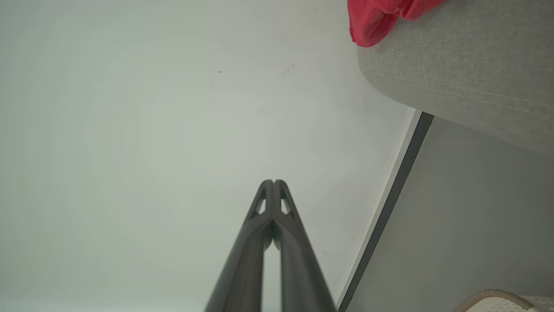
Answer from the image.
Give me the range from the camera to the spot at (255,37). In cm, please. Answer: Roughly 47.3 cm.
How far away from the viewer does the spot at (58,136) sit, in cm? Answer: Roughly 54.8 cm.
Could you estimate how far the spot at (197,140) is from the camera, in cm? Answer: Roughly 58.1 cm.
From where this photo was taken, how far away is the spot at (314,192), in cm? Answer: Roughly 68.1 cm.
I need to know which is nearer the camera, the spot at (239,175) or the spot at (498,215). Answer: The spot at (498,215).
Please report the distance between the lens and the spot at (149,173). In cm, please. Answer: Roughly 62.0 cm.
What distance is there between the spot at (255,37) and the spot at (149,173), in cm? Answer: Roughly 47.2 cm.
